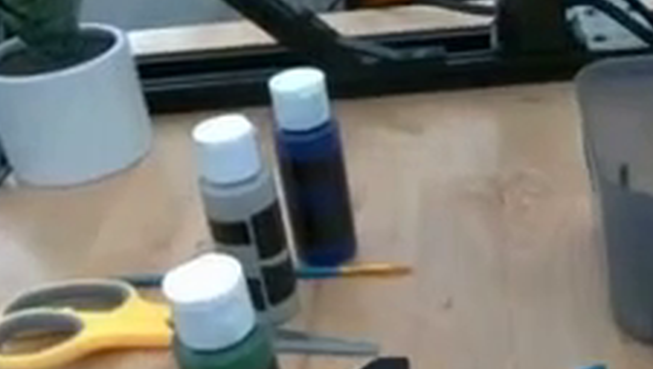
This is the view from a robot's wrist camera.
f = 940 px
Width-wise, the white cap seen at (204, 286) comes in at 2.4cm.
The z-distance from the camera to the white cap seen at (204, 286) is 30.9cm.
